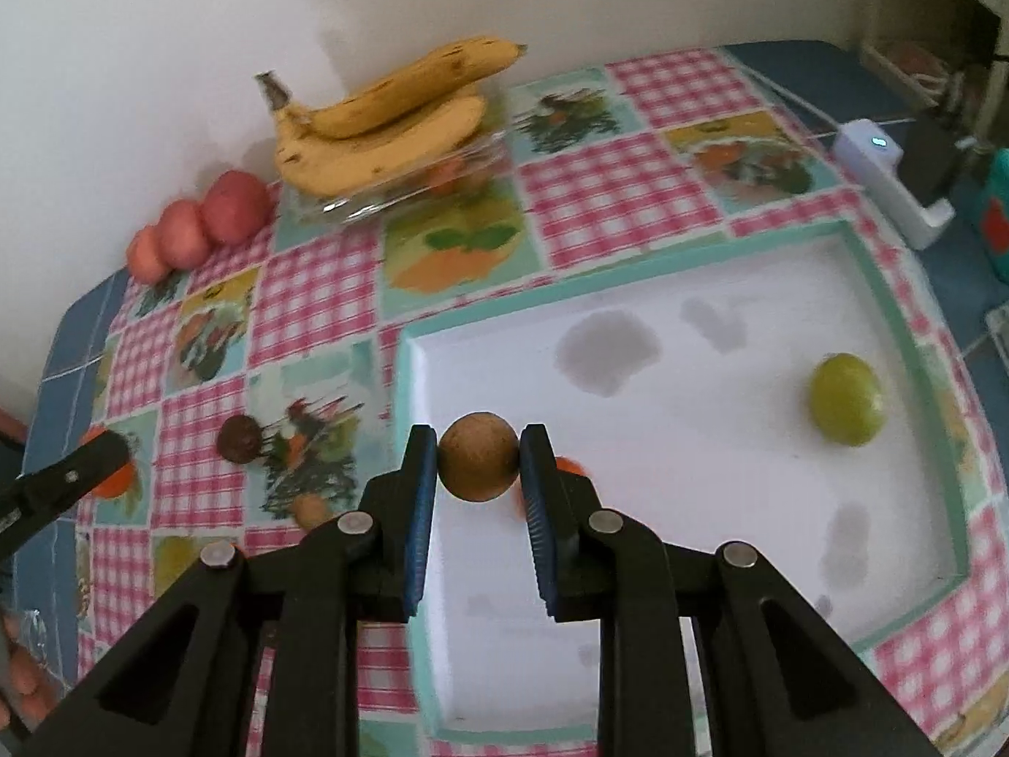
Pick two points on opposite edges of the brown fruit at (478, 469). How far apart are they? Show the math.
True size ≈ 2.5 cm
Opposite edges: (478, 412), (478, 503)
Size in pixels = 503 − 412 = 91 px
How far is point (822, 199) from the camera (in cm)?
23.9
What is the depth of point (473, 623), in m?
0.20
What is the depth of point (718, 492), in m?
0.19
